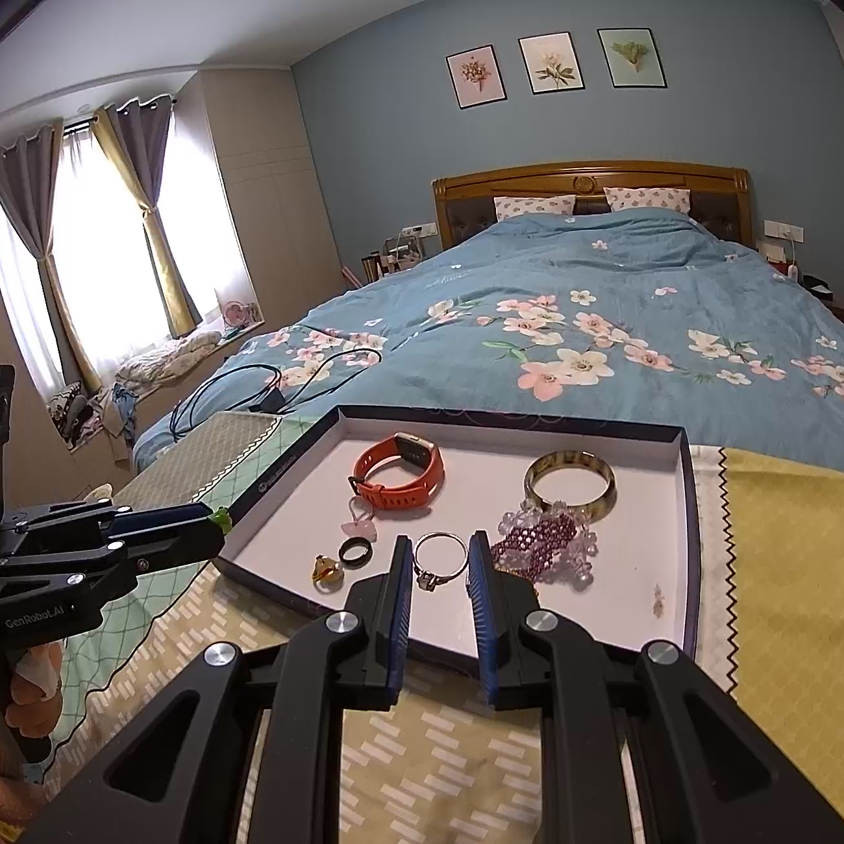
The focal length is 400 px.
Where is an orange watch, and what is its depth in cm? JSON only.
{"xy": [419, 452], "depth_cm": 29.9}
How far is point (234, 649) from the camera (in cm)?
6.7
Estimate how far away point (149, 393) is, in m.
1.702
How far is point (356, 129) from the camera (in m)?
2.016
